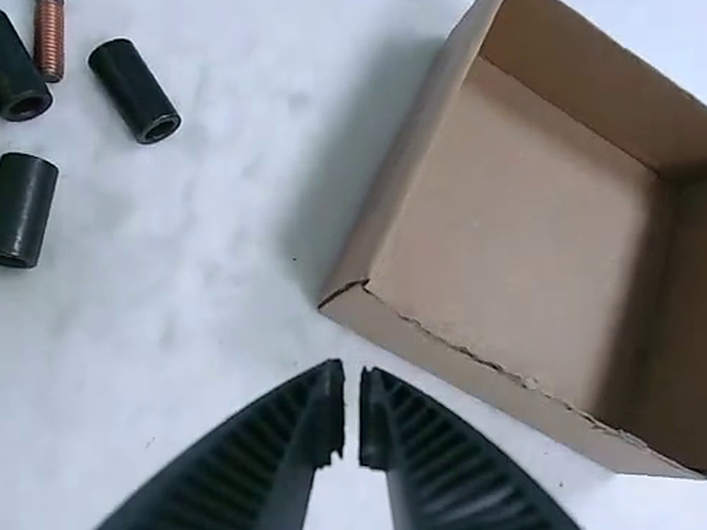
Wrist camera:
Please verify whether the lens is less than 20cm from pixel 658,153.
No.
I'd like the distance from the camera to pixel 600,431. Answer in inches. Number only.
9.3
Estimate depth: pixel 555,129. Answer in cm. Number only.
30.5
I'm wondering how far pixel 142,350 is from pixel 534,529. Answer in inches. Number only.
6.7
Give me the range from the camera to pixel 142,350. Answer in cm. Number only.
22.5
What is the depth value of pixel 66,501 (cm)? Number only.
20.8
